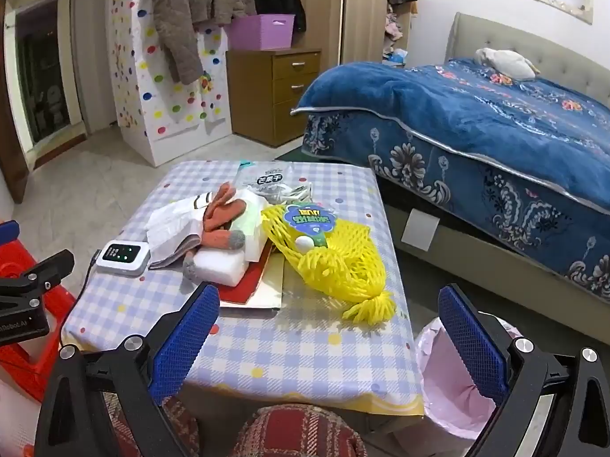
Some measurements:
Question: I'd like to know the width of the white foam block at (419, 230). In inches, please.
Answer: Close to 3.1 in.

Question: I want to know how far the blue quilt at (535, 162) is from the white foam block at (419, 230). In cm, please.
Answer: About 35.0 cm.

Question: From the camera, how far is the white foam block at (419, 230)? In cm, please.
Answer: I'd say 69.2 cm.

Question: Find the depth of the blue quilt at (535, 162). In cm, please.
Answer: Roughly 43.4 cm from the viewpoint.

